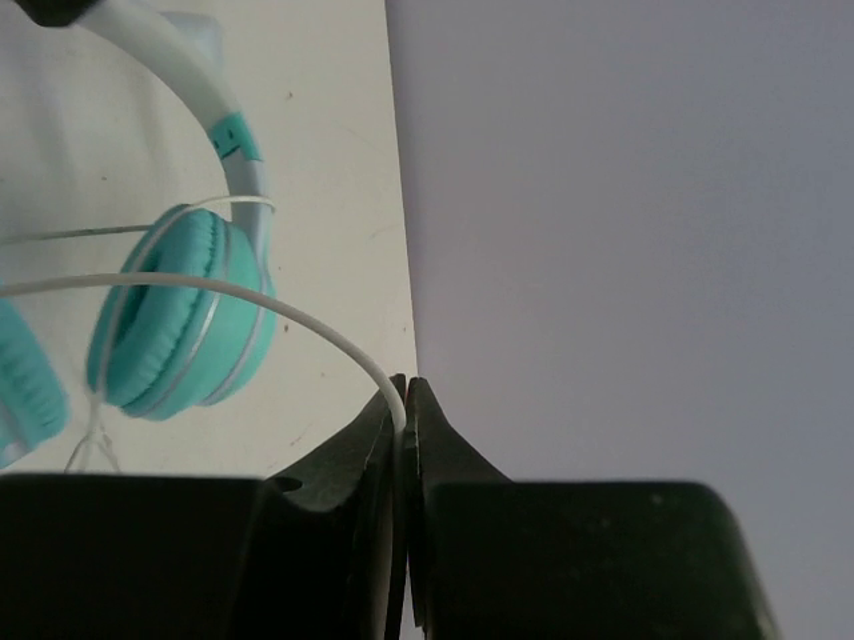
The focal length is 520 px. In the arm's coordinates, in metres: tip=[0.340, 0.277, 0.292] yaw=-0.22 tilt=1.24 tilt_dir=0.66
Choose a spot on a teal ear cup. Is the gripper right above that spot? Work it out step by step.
Teal ear cup: pixel (180, 314)
Spot straight below the gripper: (193, 362)
Gap right in the picture ≈ -0.005 m
Gap up in the picture ≈ 0.018 m
Picture right, in the arm's axes = (cos(yaw), sin(yaw)) = (cos(-0.22), sin(-0.22)) = (0.976, -0.218)
Picture up, in the arm's axes = (-sin(yaw), cos(yaw)) = (0.218, 0.976)
Move = gap right × picture right + gap up × picture up = -0.005 × (0.976, -0.218) + 0.018 × (0.218, 0.976) = (-0.001, 0.019) m
New position = tip + move = (0.340, 0.277) + (-0.001, 0.019) = (0.339, 0.296) m
Distance to move = √((-0.001)² + 0.019²) = 0.019 m
Lined up (within 0.02 m)? 0.019 < 0.02, so yes
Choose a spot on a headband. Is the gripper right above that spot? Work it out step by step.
Headband: pixel (227, 120)
Spot straight below the gripper: (193, 362)
Gap right in the picture ≈ 0.040 m
Gap up in the picture ≈ 0.103 m
Picture right, in the arm's axes = (cos(yaw), sin(yaw)) = (cos(-0.22), sin(-0.22)) = (0.976, -0.218)
Picture up, in the arm's axes = (-sin(yaw), cos(yaw)) = (0.218, 0.976)
Move = gap right × picture right + gap up × picture up = 0.040 × (0.976, -0.218) + 0.103 × (0.218, 0.976) = (0.061, 0.092) m
New position = tip + move = (0.340, 0.277) + (0.061, 0.092) = (0.401, 0.369) m
Distance to move = √(0.061² + 0.092²) = 0.110 m
Lined up (within 0.02 m)? 0.110 ≥ 0.02, so no
